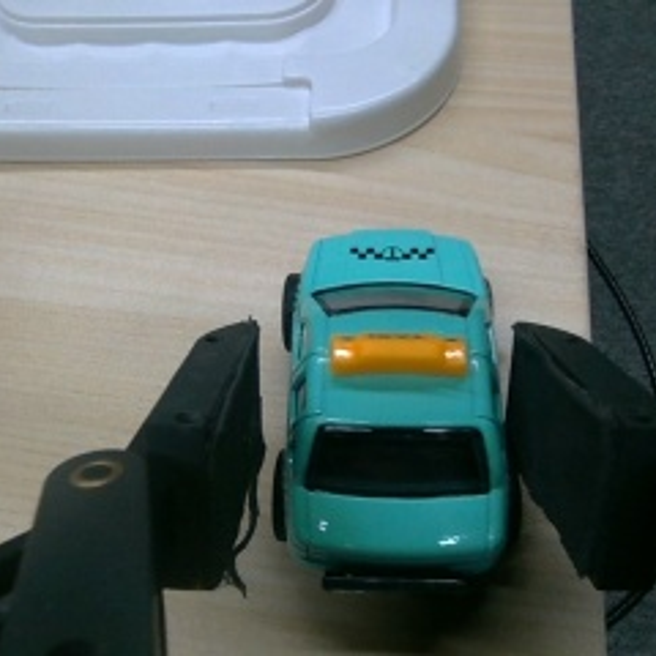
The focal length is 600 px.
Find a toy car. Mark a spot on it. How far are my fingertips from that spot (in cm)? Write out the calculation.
Where the fingertips would meet: at (382, 362), depth ~ 11.2 cm
Toy car: at (394, 397), depth ~ 8.5 cm
Forward = object depth - fingertip depth = 8.5 - 11.2 = -2.7 cm
Right of the fingertips ~ 0.0 cm
Down from the fingertips ~ 0.4 cm
Straight-line distance = sqrt(forward**2 + right**2 + down**2) = sqrt((-2.7)**2 + 0.0**2 + 0.4**2) = 2.7 cm
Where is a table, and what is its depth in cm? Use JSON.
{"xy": [4, 299], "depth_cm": 13.6}
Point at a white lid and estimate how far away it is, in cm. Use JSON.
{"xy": [154, 83], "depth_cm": 15.4}
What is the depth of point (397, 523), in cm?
8.0
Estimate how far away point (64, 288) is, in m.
0.136
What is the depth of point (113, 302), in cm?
13.4
